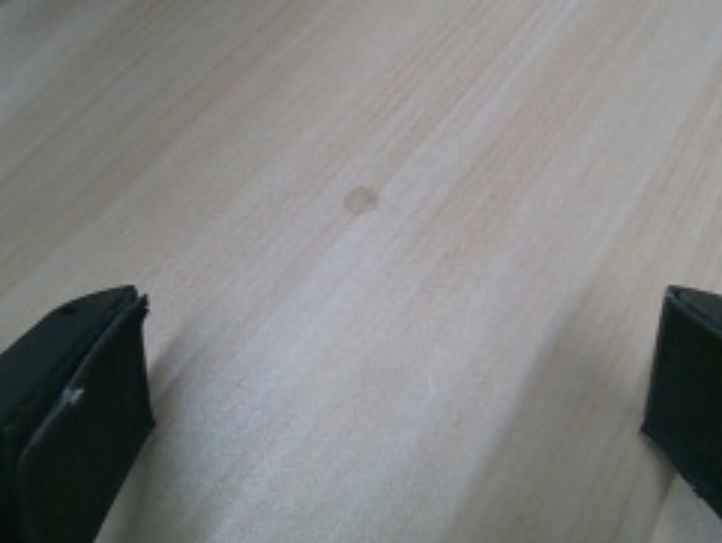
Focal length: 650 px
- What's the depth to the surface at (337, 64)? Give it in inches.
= 5.5
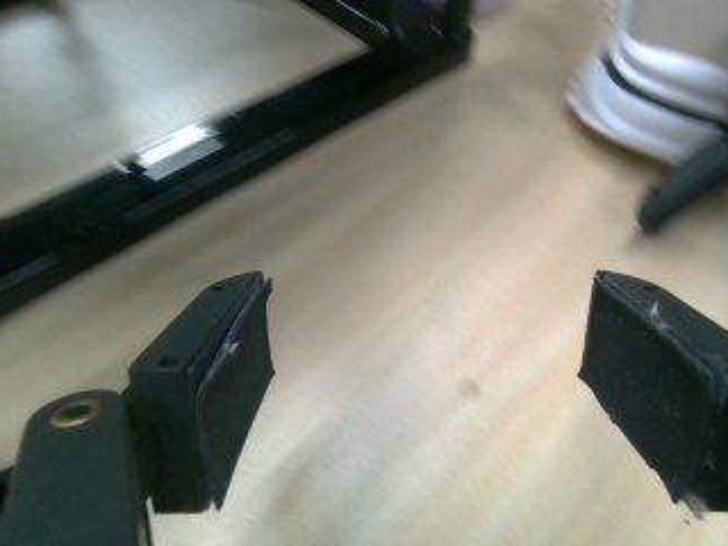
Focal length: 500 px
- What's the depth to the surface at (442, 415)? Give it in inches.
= 5.8
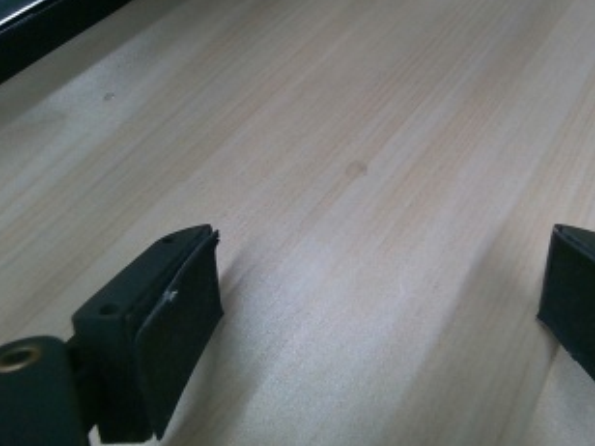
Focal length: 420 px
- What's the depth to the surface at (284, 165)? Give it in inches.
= 4.8
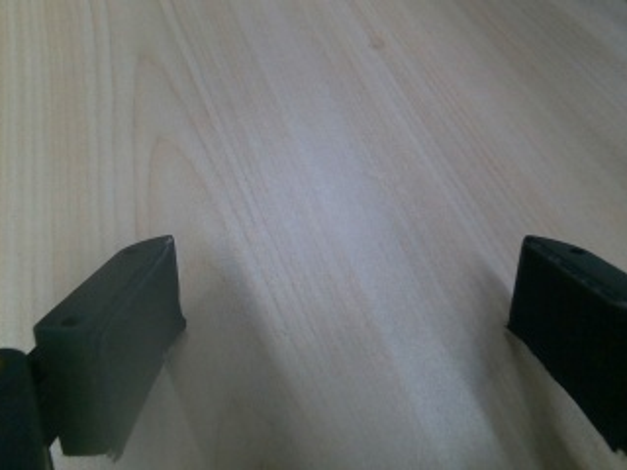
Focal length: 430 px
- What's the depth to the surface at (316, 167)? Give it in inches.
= 4.9
